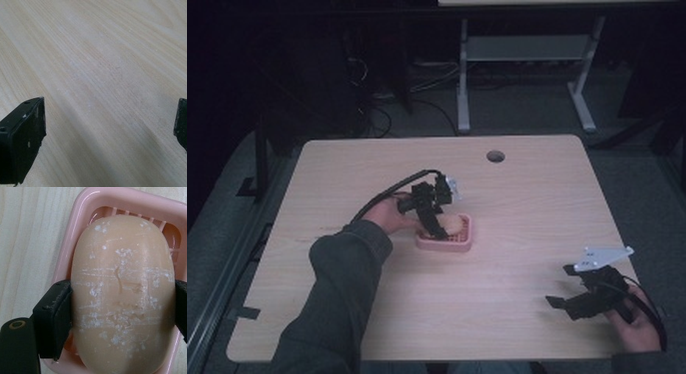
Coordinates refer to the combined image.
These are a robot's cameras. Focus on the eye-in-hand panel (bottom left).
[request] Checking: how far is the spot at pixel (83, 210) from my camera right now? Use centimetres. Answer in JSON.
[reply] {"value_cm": 10.6}
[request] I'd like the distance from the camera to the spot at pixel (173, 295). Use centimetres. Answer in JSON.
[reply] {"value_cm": 8.1}
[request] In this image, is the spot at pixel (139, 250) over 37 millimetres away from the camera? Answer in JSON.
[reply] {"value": true}
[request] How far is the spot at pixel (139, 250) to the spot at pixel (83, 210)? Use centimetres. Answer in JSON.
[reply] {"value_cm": 4.9}
